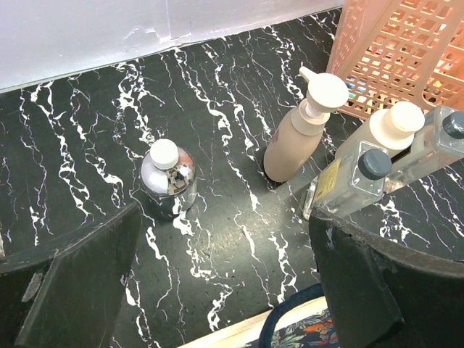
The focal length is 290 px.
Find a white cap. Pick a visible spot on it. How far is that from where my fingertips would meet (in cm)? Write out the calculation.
Where the fingertips would meet: at (223, 212), depth ≈ 14.9 cm
White cap: at (163, 150), depth ≈ 31.9 cm
Forward = object depth - fingertip depth = 31.9 - 14.9 = 17.0 cm
Right of the fingertips ≈ -6.9 cm
Down from the fingertips ≈ -4.7 cm
Distance = √(forward² + right² + down²) = √(17.0² + (-6.9)² + (-4.7)²) = 18.9 cm
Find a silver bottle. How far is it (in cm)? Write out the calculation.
Pixel: (168, 172)
Edge pixels: (141, 178), (196, 178)
Apparent size = 196 - 141 = 55 px
True size ≈ 7.0 cm
Distance from the camera = focal length · true size / apparent size = 290 · 7.0 / 55 = 36.9 cm
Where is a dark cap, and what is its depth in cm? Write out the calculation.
Pixel: (374, 162)
Edge pixels: (364, 153), (386, 175)
Apparent size = √((386 - 364)² + (175 - 153)²) = 31 px
True size ≈ 3.5 cm
Distance from the camera = focal length · true size / apparent size = 290 · 3.5 / 31 = 32.7 cm
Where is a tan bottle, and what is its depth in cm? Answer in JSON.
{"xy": [297, 137], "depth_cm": 38.3}
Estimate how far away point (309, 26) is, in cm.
64.9
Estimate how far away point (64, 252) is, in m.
0.083
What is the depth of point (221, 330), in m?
0.406
